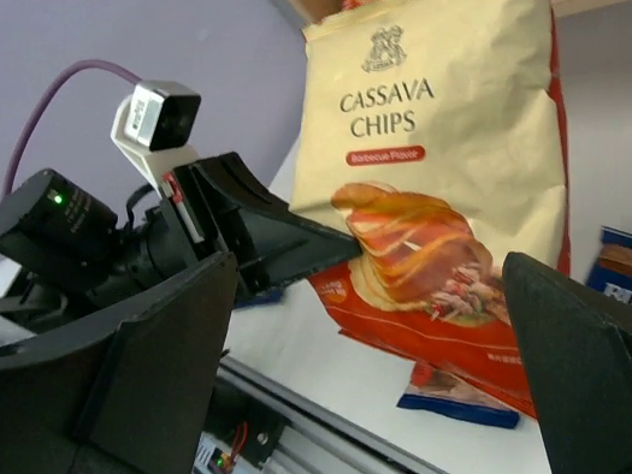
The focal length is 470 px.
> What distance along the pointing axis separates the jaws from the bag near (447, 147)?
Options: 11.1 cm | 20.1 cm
11.1 cm
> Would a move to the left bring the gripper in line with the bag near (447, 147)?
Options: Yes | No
No
